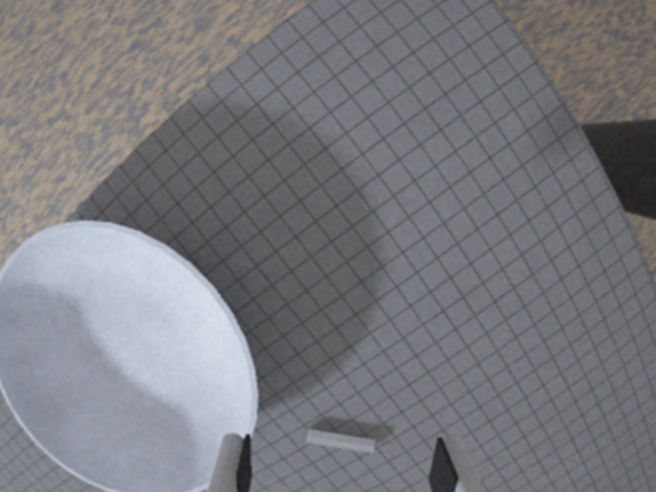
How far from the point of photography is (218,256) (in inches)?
9.55

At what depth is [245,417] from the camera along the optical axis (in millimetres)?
226

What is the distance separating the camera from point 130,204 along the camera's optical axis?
0.239 meters

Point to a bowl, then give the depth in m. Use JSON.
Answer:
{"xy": [119, 359], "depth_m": 0.254}

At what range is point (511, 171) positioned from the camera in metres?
0.227

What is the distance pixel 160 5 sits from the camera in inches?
42.90

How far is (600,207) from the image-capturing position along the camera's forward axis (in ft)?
0.748

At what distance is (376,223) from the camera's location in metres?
0.236

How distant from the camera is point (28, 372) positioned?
9.40 inches

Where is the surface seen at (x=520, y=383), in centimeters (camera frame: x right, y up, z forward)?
(11.6, -8.0, 25.0)

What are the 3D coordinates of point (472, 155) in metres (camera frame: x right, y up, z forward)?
(0.074, 0.047, 0.227)
